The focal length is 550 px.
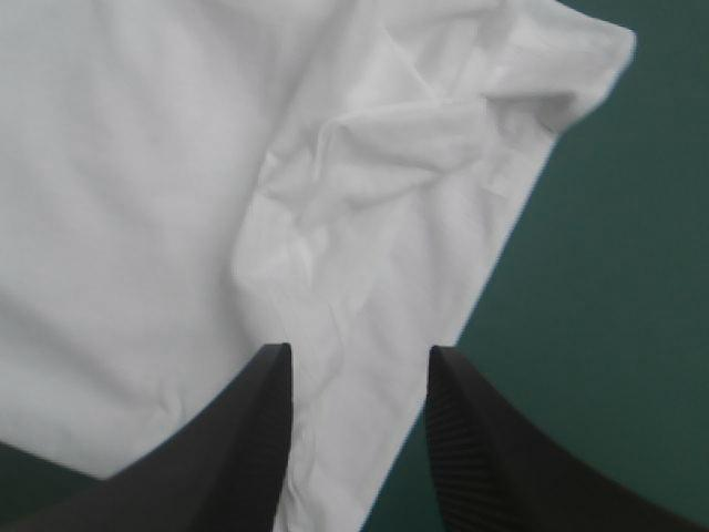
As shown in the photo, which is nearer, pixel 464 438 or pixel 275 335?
pixel 464 438

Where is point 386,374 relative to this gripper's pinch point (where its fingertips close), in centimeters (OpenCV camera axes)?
(1.4, 2.8, 12.6)

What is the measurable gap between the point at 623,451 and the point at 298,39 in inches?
9.29

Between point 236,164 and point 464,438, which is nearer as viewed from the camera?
point 464,438

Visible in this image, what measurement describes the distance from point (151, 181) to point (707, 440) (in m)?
0.278

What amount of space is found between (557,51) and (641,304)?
11.7 cm

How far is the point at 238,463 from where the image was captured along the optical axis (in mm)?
75

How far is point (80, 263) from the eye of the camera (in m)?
0.242

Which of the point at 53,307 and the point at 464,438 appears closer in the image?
the point at 464,438

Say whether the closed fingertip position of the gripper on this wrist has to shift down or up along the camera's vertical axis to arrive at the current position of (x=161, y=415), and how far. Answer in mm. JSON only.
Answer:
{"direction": "down", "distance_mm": 46}

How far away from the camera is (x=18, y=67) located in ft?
0.771

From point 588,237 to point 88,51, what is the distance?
231 millimetres

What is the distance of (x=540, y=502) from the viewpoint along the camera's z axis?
6.5cm

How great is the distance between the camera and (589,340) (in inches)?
9.80

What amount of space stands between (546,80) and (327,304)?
0.135 m

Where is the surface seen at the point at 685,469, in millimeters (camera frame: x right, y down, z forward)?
(153, 106, 255)

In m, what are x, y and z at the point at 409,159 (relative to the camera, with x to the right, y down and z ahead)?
(0.025, -0.036, 0.240)

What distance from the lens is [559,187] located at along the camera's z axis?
0.788 ft

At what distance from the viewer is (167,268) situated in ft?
0.799

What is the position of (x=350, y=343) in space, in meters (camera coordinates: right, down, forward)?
(-0.001, 0.047, 0.248)

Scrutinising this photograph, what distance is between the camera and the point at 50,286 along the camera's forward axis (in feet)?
0.792

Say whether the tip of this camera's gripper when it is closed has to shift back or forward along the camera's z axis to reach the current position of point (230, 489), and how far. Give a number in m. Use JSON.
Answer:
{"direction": "back", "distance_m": 0.052}

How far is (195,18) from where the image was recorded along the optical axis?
236 millimetres

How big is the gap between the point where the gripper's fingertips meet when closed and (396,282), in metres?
0.125

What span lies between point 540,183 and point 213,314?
0.155 metres
